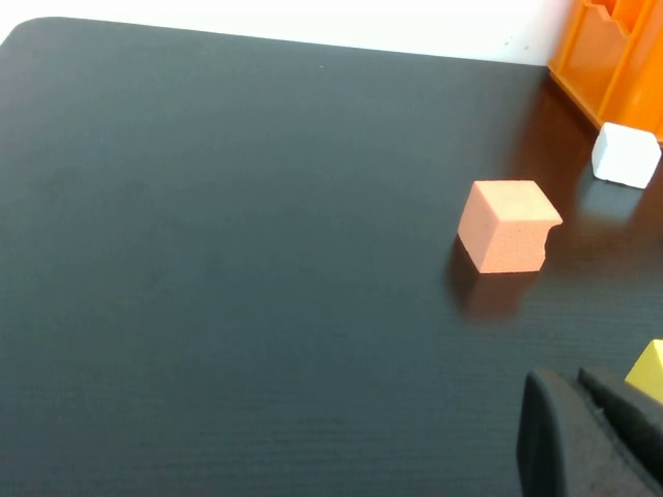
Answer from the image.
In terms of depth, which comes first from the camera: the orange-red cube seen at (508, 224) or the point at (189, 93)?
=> The orange-red cube seen at (508, 224) is the nearer one.
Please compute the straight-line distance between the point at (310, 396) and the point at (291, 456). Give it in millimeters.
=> Roughly 30 millimeters in a straight line.
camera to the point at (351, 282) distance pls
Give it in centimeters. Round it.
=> 32 centimeters, roughly.
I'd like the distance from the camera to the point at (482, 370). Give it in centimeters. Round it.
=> Roughly 29 centimeters from the viewpoint.
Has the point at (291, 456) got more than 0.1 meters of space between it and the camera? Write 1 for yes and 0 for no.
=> 1
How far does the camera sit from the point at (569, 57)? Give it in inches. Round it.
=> 21 inches from the camera.
